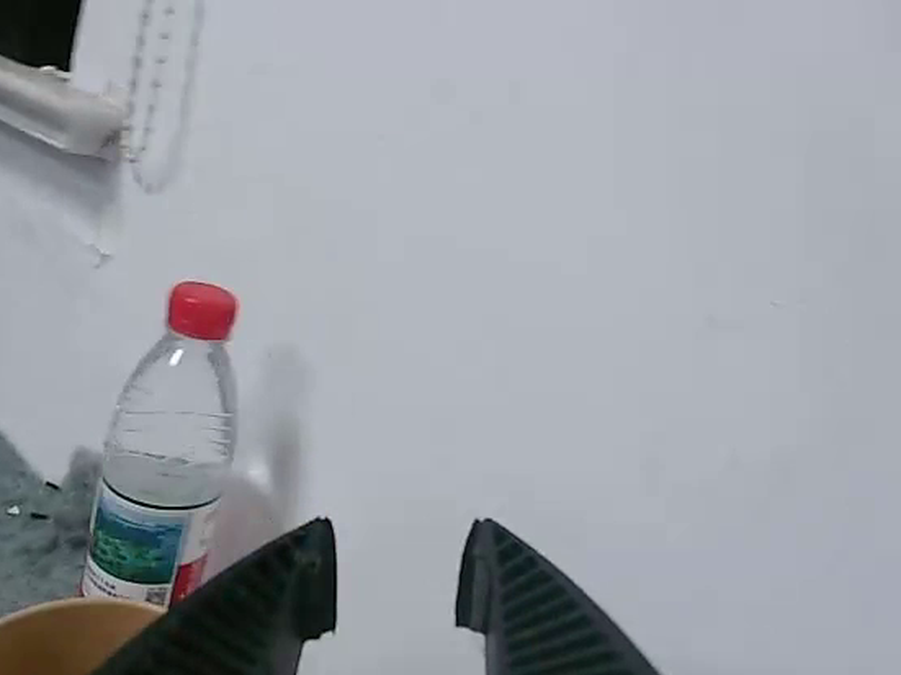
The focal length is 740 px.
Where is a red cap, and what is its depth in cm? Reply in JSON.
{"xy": [201, 309], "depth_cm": 32.1}
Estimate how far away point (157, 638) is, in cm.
9.2
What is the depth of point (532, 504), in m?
0.355
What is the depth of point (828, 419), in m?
0.283
